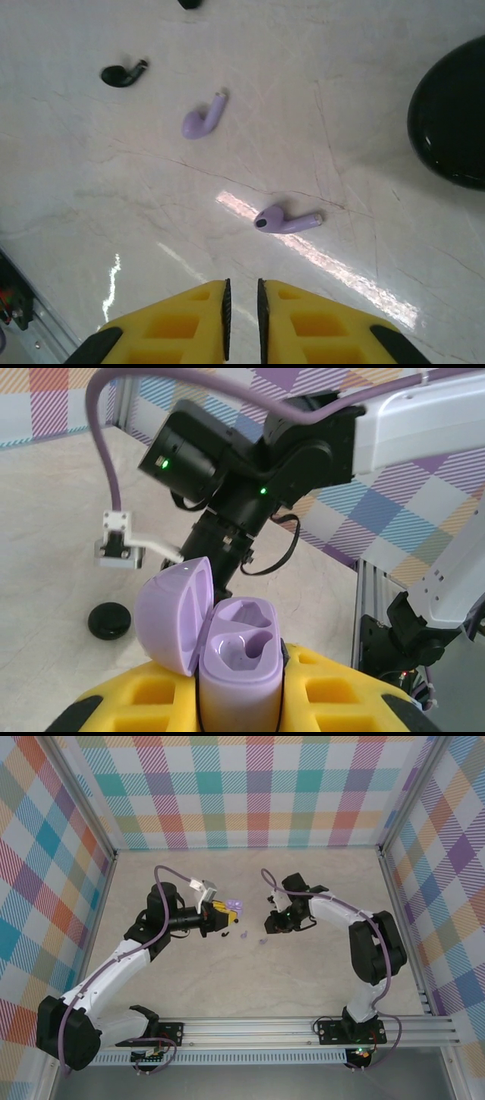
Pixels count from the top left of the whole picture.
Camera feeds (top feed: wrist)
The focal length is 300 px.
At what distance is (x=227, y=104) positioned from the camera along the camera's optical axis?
0.526 feet

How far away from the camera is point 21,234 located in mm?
349

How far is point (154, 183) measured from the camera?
8.02 inches

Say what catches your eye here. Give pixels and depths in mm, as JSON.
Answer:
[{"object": "black earbud", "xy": [121, 73], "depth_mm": 192}, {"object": "round black case", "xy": [454, 122], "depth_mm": 94}, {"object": "lilac earbud", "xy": [286, 219], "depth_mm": 154}]

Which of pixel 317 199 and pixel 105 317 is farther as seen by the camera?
pixel 105 317

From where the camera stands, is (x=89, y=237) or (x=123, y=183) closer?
(x=123, y=183)

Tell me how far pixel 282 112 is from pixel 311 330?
101 mm

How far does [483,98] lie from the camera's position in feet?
0.29

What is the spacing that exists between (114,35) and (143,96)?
47mm

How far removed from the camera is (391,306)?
134mm

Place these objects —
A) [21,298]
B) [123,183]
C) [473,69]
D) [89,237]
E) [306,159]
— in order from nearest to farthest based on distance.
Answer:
[473,69] → [306,159] → [123,183] → [89,237] → [21,298]

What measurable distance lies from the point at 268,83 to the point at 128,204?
142mm

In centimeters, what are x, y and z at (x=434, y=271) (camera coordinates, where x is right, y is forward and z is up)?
(8.1, 12.1, -3.7)

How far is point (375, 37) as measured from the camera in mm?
116

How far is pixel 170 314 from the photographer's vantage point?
0.07 meters

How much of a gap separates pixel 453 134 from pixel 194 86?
0.13 meters

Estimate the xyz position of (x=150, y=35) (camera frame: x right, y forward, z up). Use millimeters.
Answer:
(-54, 180, 90)

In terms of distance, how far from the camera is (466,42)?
0.306 ft
